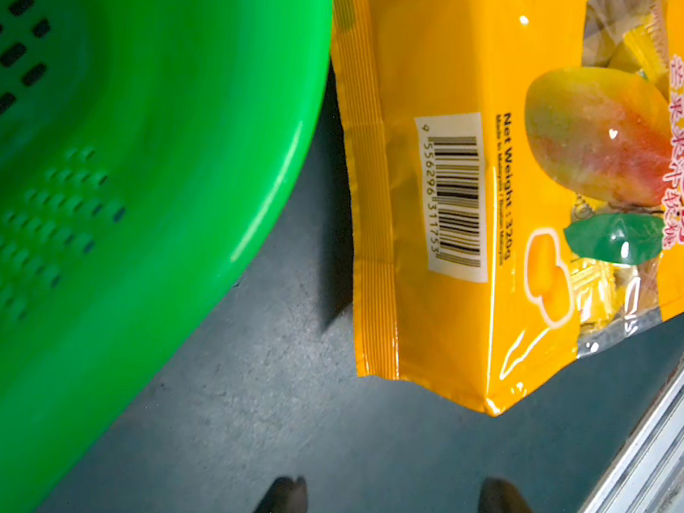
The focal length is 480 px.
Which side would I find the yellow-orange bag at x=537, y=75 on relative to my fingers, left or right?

right

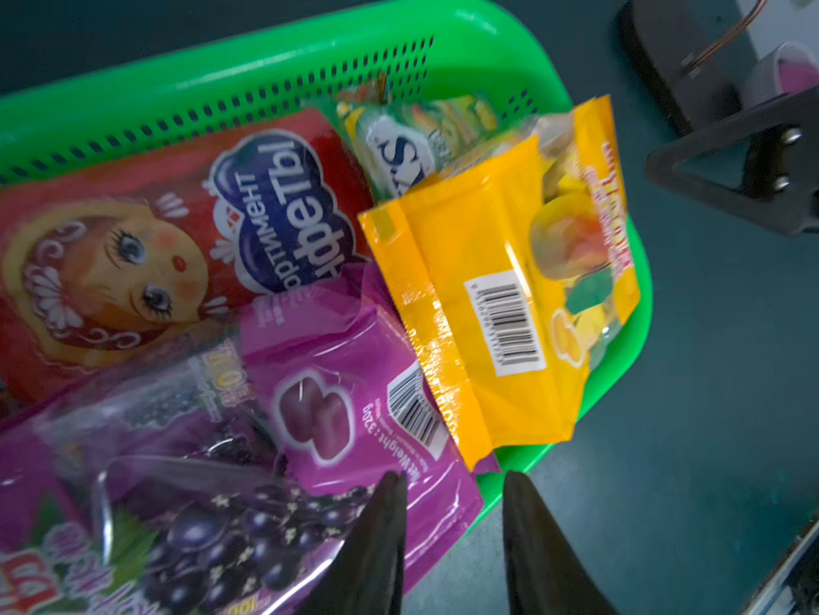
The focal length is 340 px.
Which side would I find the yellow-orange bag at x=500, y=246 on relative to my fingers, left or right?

right

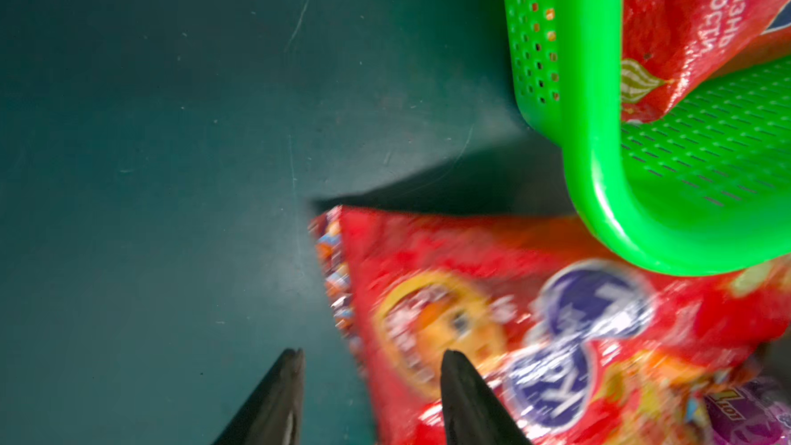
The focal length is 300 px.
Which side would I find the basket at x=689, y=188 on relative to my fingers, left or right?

right

